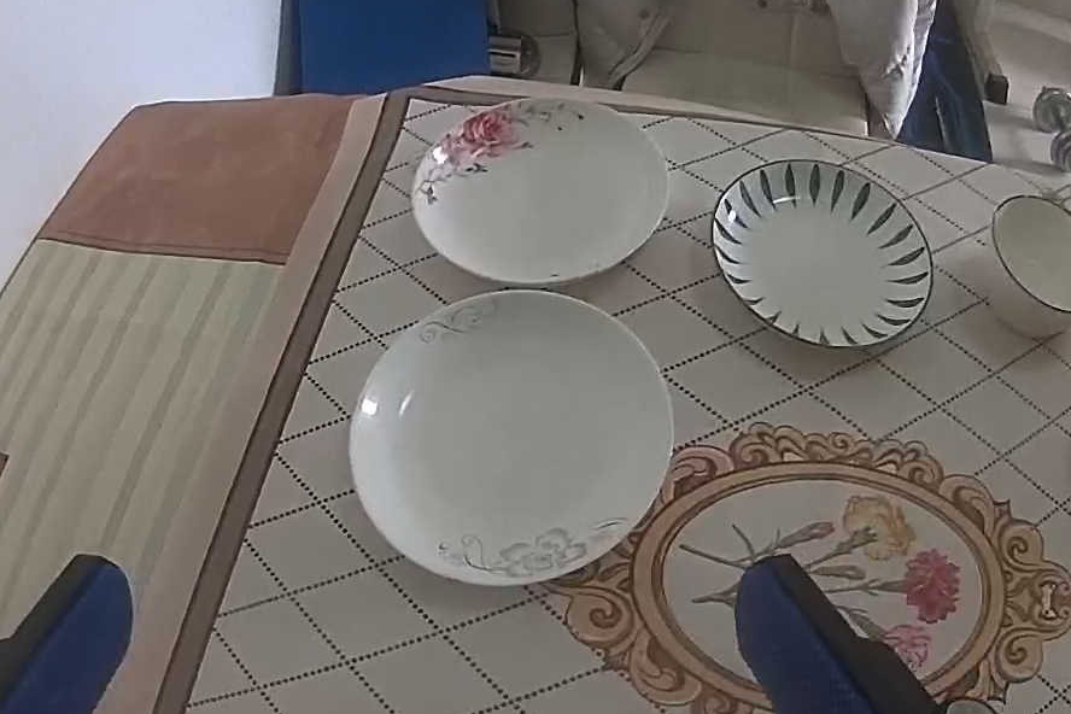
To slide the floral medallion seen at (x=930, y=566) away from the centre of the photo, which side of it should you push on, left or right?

Left.

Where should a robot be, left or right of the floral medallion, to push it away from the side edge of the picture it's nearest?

Right.

